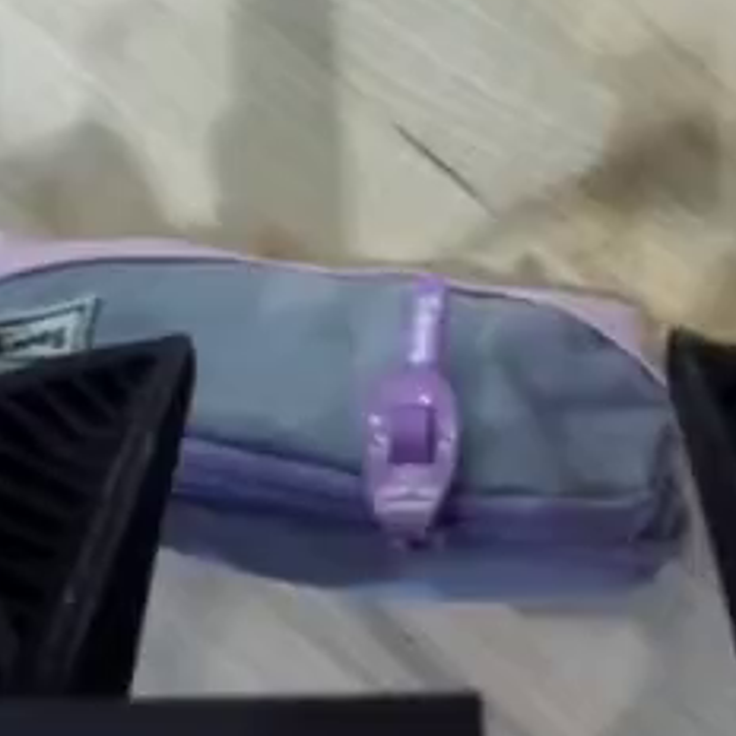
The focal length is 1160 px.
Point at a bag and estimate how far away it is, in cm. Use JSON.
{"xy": [433, 448], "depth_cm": 23.0}
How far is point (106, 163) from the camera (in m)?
0.348
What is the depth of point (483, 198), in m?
0.327
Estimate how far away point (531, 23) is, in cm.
32.2
